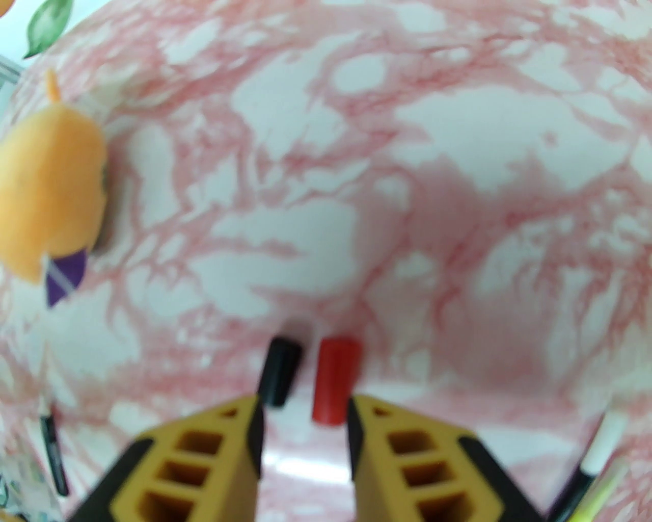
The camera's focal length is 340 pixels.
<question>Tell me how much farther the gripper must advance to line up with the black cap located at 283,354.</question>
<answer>44 mm.</answer>
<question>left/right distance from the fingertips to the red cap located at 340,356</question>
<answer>Right: 11 mm.</answer>
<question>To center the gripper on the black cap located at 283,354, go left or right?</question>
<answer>Left.</answer>
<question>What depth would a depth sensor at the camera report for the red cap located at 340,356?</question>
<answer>130 mm.</answer>
